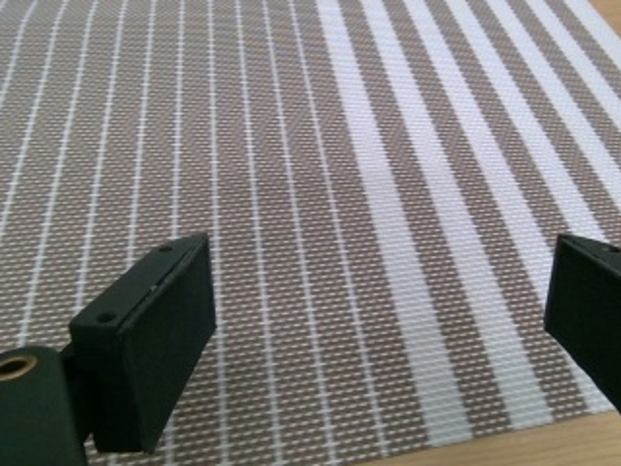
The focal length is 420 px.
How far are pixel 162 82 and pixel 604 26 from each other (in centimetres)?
21.8

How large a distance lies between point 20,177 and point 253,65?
94 millimetres

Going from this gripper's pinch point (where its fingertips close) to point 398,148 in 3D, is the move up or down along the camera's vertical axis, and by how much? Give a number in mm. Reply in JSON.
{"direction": "up", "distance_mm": 39}

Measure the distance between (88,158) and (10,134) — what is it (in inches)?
1.20

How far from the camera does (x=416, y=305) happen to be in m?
0.123

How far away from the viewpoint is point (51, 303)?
4.82 inches

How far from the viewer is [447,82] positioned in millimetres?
177

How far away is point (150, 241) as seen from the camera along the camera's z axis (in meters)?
0.133

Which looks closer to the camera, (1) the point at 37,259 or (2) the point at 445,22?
(1) the point at 37,259

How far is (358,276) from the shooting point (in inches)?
5.02

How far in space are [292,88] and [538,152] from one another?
101 mm

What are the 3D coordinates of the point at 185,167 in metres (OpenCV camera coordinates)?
(-0.043, -0.022, 0.149)

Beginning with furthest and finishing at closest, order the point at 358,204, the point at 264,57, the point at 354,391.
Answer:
the point at 264,57 > the point at 358,204 > the point at 354,391

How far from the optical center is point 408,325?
11.9 centimetres

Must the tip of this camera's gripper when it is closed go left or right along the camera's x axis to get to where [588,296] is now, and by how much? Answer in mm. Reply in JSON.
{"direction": "right", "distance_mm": 34}

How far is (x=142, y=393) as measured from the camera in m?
0.067

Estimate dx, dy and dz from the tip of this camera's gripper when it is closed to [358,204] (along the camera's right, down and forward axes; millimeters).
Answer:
(-2, -17, 29)

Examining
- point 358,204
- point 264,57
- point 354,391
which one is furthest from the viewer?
point 264,57

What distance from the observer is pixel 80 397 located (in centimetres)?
6.4

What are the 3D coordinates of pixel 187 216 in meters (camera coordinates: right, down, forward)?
(-0.039, -0.005, 0.138)

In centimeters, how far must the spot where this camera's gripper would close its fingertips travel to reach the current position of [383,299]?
1.7

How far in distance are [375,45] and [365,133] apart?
2.20 inches

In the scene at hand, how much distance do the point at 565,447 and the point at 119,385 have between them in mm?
106

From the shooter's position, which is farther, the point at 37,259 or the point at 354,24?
the point at 354,24

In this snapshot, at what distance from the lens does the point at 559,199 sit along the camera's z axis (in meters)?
0.145

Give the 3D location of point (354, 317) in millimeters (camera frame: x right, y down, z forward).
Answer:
(13, 24, 121)

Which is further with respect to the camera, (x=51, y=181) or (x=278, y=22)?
(x=278, y=22)
